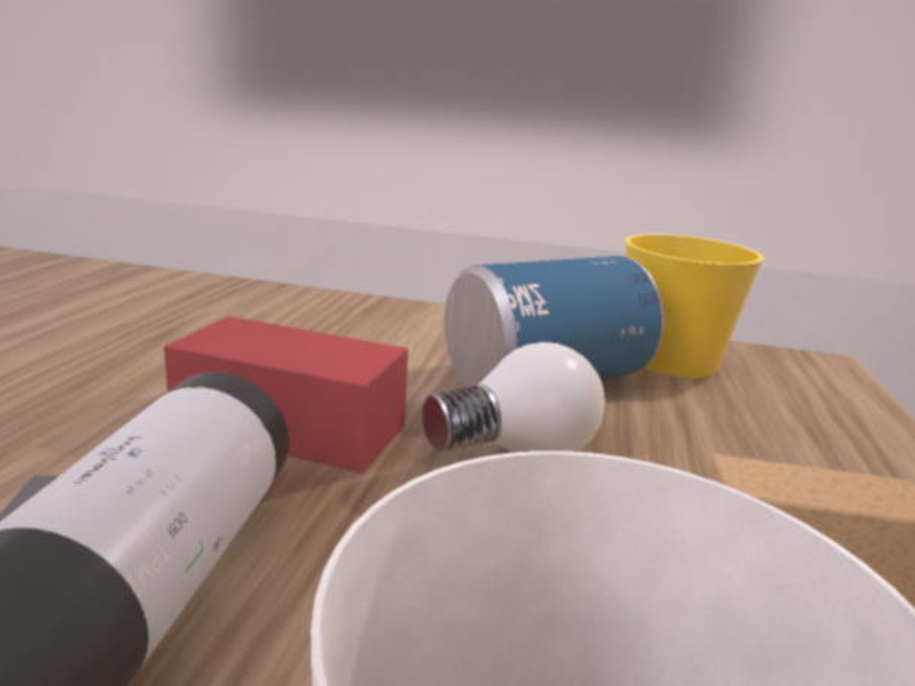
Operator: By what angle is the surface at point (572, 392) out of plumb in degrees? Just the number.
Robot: 34
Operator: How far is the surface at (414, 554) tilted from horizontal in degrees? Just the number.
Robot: 88
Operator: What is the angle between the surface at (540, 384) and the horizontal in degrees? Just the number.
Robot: 49
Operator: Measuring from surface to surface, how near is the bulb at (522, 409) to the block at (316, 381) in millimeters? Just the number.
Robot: 20
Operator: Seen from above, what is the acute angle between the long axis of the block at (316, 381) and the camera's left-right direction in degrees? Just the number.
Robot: 17
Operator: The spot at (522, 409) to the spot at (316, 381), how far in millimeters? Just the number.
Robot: 90
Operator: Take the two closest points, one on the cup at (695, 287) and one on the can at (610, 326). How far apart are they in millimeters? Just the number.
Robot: 8
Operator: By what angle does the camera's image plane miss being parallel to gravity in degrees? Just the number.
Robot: 20
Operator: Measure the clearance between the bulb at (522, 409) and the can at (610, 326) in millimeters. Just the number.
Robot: 7
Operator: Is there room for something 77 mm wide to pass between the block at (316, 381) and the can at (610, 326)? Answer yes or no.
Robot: no
